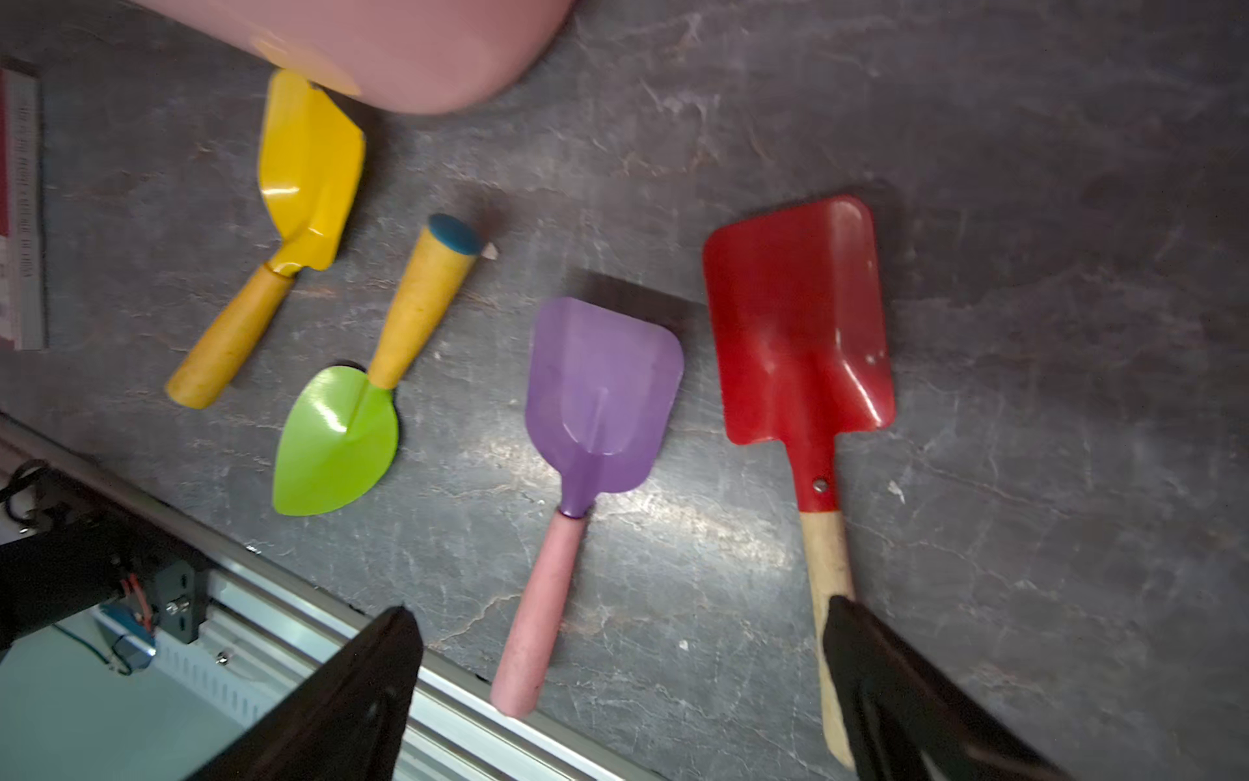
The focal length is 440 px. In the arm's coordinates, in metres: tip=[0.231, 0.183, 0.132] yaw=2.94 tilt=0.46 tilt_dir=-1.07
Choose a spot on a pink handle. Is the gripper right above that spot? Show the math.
Pink handle: at (535, 627)
Spot straight below the gripper: (696, 463)
Gap right in the picture ≈ -0.076 m
Gap up in the picture ≈ -0.080 m
Picture right, in the arm's axes = (cos(yaw), sin(yaw)) = (cos(2.94), sin(2.94)) = (-0.980, 0.200)
Picture up, in the arm's axes = (-sin(yaw), cos(yaw)) = (-0.200, -0.980)
Move = gap right × picture right + gap up × picture up = -0.076 × (-0.980, 0.200) + (-0.080) × (-0.200, -0.980) = (0.090, 0.063) m
Target = tip + move = (0.231, 0.183) + (0.090, 0.063) = (0.321, 0.246) m
Length of the move = √(0.090² + 0.063²) = 0.110 m
Lined up (within 0.02 m)? 0.110 ≥ 0.02, so no
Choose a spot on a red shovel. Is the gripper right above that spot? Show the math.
Red shovel: at (787, 264)
Spot straight below the gripper: (696, 463)
Gap right in the picture ≈ 0.037 m
Gap up in the picture ≈ 0.086 m
Picture right, in the arm's axes = (cos(yaw), sin(yaw)) = (cos(2.94), sin(2.94)) = (-0.980, 0.200)
Picture up, in the arm's axes = (-sin(yaw), cos(yaw)) = (-0.200, -0.980)
Move = gap right × picture right + gap up × picture up = 0.037 × (-0.980, 0.200) + 0.086 × (-0.200, -0.980) = (-0.053, -0.077) m
Target = tip + move = (0.231, 0.183) + (-0.053, -0.077) = (0.178, 0.106) m
Length of the move = √((-0.053)² + (-0.077)²) = 0.093 m
Lined up (within 0.02 m)? 0.093 ≥ 0.02, so no
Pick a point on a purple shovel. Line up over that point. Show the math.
Purple shovel: at (605, 362)
Spot straight below the gripper: (696, 463)
Gap right in the picture ≈ -0.043 m
Gap up in the picture ≈ 0.046 m
Picture right, in the arm's axes = (cos(yaw), sin(yaw)) = (cos(2.94), sin(2.94)) = (-0.980, 0.200)
Picture up, in the arm's axes = (-sin(yaw), cos(yaw)) = (-0.200, -0.980)
Move = gap right × picture right + gap up × picture up = -0.043 × (-0.980, 0.200) + 0.046 × (-0.200, -0.980) = (0.033, -0.054) m
Target = tip + move = (0.231, 0.183) + (0.033, -0.054) = (0.264, 0.129) m
Length of the move = √(0.033² + (-0.054)²) = 0.063 m
Lined up already (within 0.02 m)? 0.063 ≥ 0.02, so no
